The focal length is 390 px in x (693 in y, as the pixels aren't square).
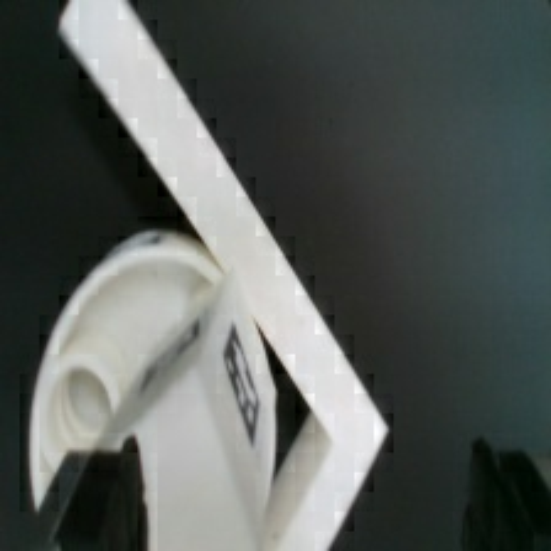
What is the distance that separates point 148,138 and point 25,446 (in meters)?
0.108

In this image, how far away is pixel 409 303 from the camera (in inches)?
8.48

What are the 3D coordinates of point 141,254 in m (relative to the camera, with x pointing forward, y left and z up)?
(0.159, 0.057, 0.004)

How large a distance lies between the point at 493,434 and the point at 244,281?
0.550ft

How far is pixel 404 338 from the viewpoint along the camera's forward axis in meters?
0.217

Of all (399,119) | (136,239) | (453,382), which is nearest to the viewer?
(136,239)

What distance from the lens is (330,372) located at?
0.591 feet

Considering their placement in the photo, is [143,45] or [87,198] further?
[87,198]

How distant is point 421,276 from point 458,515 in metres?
0.090

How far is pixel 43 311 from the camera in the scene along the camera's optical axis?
181mm

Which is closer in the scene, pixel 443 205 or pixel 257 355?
pixel 257 355

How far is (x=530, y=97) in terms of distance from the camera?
216 millimetres

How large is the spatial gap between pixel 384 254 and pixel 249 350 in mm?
95

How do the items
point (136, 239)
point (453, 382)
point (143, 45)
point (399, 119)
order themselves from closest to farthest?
point (143, 45), point (136, 239), point (399, 119), point (453, 382)

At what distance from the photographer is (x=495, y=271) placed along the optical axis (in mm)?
223

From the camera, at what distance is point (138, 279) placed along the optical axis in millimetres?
172

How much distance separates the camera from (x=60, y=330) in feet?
0.510

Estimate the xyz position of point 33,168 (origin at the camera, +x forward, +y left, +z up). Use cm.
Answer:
(17.4, 11.0, 2.6)

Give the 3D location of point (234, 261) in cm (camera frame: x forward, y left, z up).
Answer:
(16.5, 1.9, 0.2)

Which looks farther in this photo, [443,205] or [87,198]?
[443,205]

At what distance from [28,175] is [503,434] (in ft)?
0.878

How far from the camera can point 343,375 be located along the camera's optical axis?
0.182 m

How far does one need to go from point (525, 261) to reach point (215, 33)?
188 mm
